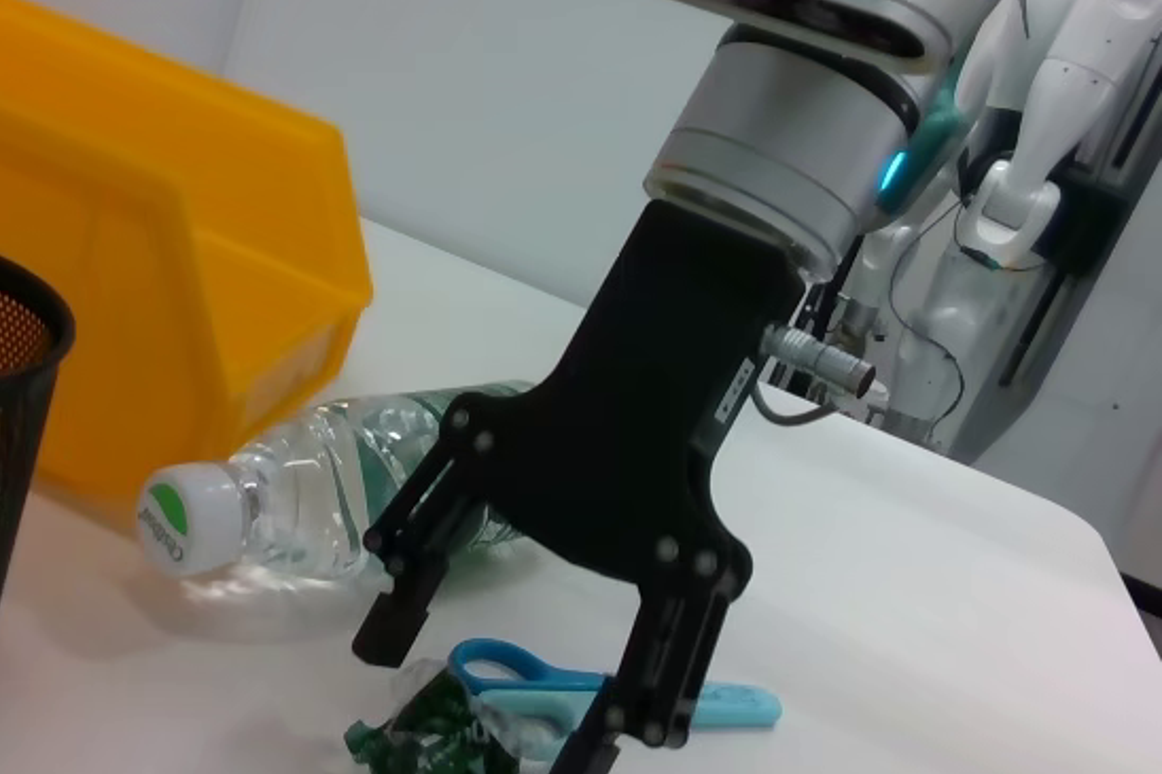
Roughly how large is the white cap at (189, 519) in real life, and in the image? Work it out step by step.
Real span ≈ 3.2 cm
Endpoints: (139, 529), (245, 508)
Apparent span = sqrt((245 - 139)^2 + (529 - 508)^2) = 108 px
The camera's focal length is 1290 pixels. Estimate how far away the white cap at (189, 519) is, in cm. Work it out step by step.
Distance from the camera = focal length * real span / apparent span = 1290 * 3.2 / 108 = 38.2 cm
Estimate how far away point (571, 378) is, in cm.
32.0
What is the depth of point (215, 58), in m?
0.82
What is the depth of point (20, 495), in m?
0.30
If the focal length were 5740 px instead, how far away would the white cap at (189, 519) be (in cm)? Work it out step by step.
Distance from the camera = focal length * real span / apparent span = 5740 * 3.2 / 108 = 170.1 cm
